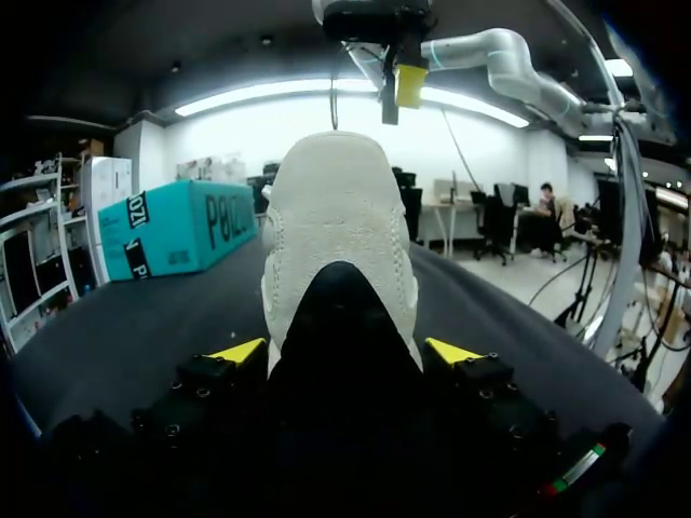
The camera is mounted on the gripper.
what's the real distance the point at (x=469, y=109) to the point at (x=327, y=240)
Use mm. Roughly is fine. 4432 mm
what's the real distance the point at (x=246, y=209) to the point at (x=457, y=308)
Use mm. Roughly is fine. 602 mm
From this vantage point, how far off is the point at (x=327, y=240) in mm? Roughly is fine. 81 mm
What's the distance to the point at (x=457, y=308) from the camera position in mm? Roughly is fine. 187 mm
